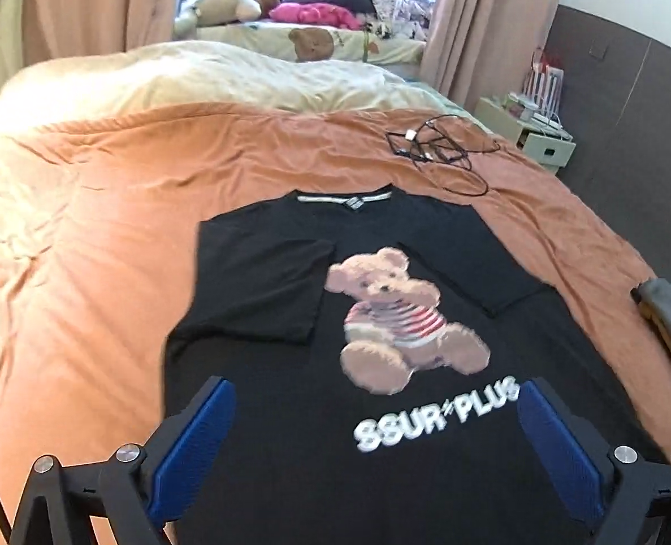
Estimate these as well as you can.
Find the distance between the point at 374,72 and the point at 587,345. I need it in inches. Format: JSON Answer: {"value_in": 41.0}
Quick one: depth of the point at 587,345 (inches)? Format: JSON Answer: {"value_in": 15.9}
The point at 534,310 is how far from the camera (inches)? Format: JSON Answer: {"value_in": 17.7}
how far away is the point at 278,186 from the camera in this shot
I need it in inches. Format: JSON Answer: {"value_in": 24.2}
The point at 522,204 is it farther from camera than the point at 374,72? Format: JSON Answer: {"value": false}
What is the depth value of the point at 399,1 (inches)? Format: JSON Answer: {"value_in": 49.7}
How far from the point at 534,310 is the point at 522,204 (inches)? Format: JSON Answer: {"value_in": 12.6}
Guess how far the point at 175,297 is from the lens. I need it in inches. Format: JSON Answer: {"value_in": 16.2}
